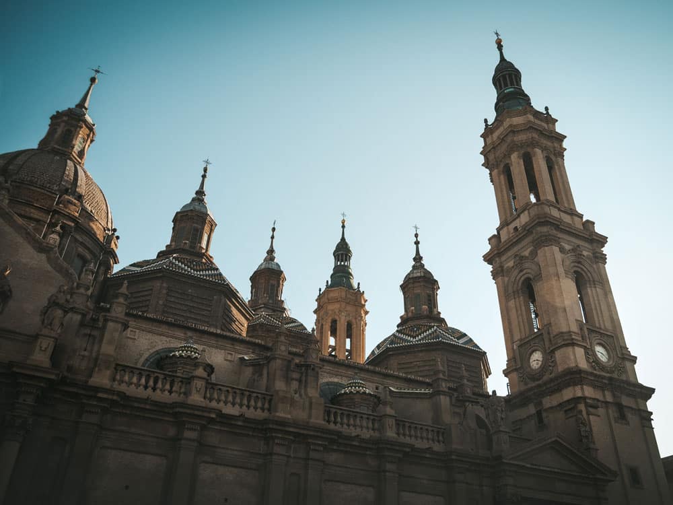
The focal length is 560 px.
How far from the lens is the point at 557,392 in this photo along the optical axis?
95.5 ft

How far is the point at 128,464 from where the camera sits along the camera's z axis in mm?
15789

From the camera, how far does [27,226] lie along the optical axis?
19.9 metres

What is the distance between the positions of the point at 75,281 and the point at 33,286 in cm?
130

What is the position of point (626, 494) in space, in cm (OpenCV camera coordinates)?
(1336, 1116, 2561)

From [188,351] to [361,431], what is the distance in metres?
7.30

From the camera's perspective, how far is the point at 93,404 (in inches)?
624

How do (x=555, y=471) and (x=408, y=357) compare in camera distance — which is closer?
(x=555, y=471)

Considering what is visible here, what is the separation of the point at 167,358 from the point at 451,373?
19504 mm

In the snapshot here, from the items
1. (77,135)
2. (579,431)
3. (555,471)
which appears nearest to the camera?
(555,471)

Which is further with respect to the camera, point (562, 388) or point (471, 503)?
point (562, 388)

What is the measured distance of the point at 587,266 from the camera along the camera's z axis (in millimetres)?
33844

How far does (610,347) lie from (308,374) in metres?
19.9

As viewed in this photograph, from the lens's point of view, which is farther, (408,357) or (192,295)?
(408,357)

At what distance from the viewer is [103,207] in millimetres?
34375

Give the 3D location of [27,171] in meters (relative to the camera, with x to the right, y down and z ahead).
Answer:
(-17.67, -4.63, 31.72)

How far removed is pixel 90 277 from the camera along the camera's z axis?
1959 cm

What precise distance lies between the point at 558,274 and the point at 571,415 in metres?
8.21

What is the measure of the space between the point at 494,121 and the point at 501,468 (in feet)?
92.5

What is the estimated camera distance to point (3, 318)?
56.4 feet

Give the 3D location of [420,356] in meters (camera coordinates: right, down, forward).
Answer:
(5.37, 6.61, 35.28)

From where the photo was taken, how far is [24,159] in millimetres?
32625

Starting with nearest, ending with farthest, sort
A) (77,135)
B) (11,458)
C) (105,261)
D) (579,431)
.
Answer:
(11,458) < (579,431) < (105,261) < (77,135)
